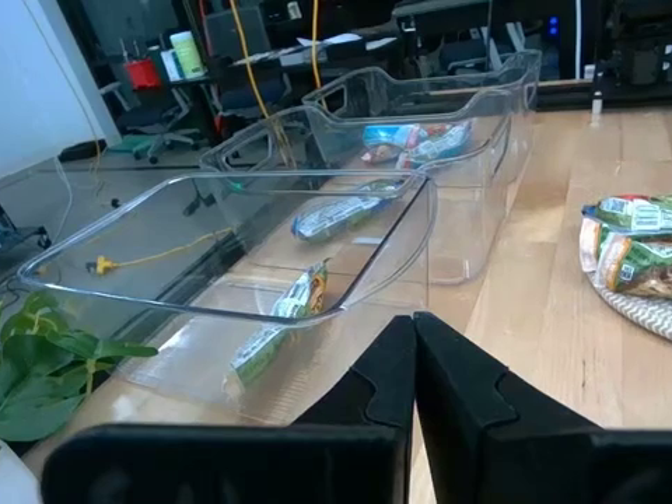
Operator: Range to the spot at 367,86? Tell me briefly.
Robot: It's roughly 0.63m from the lens.
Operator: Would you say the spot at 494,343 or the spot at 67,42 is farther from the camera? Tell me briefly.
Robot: The spot at 67,42, by depth.
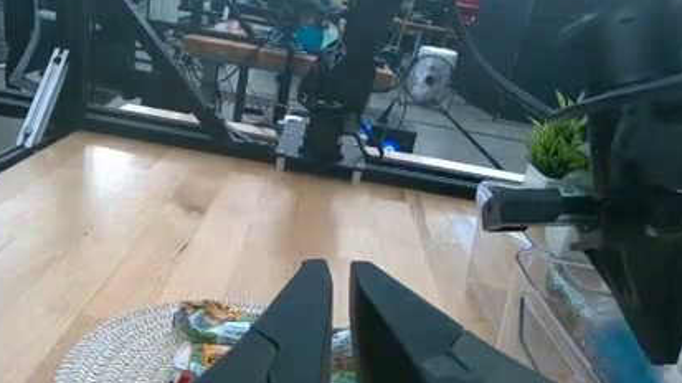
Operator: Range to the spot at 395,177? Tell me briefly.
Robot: It's roughly 0.78m from the lens.
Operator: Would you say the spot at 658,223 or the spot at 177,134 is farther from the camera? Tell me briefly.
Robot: The spot at 177,134, by depth.
